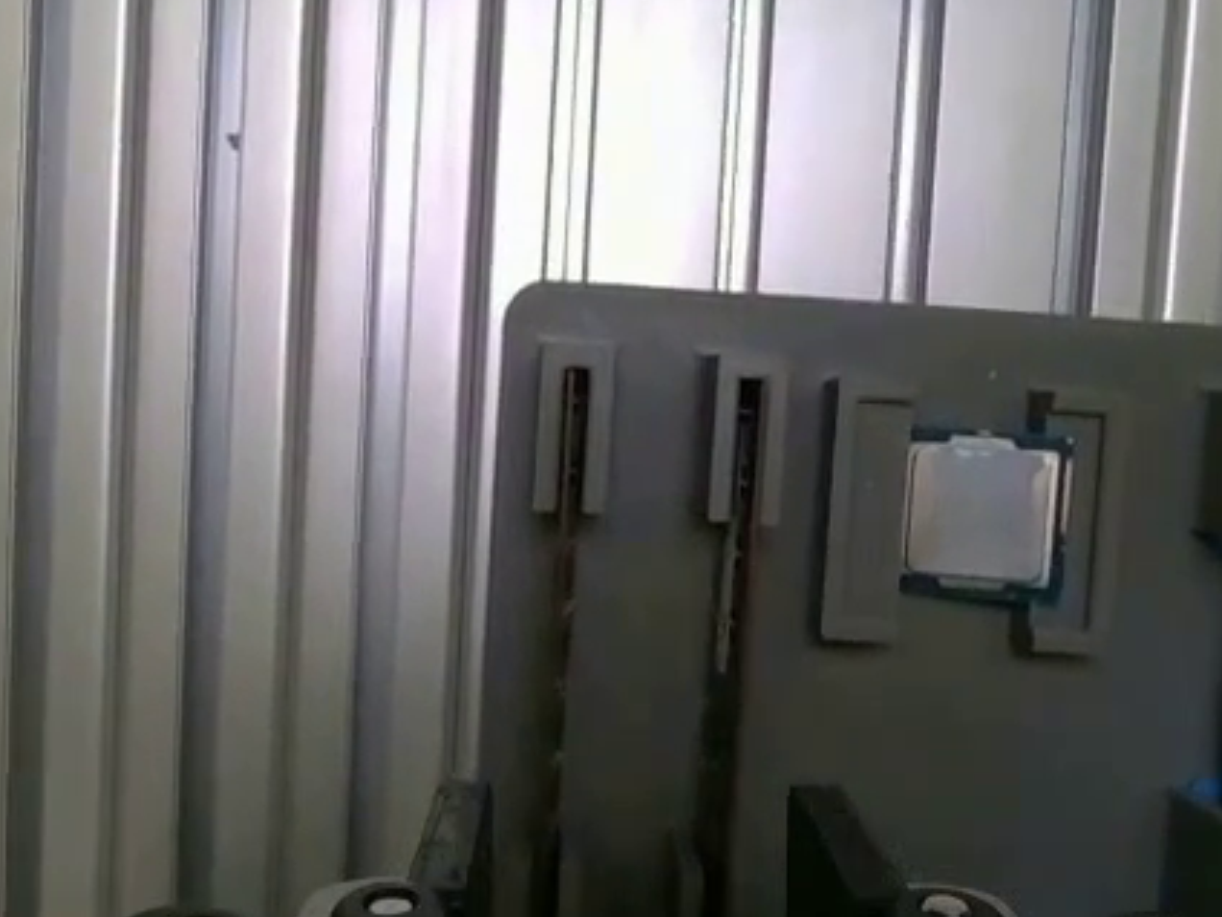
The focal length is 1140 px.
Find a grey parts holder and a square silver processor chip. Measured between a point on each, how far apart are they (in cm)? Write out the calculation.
Grey parts holder: pixel (1010, 745), depth ~ 25.9 cm
Square silver processor chip: pixel (984, 494), depth ~ 24.8 cm
Difference in the image plane ~ 5.9 cm
Depth difference = 25.9 - 24.8 = 1.1 cm
Distance = sqrt(difference in the image plane**2 + depth difference**2) = sqrt(5.9**2 + 1.1**2) = 6.0 cm
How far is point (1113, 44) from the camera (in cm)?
26.0
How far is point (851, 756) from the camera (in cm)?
25.9
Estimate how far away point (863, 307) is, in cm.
25.4
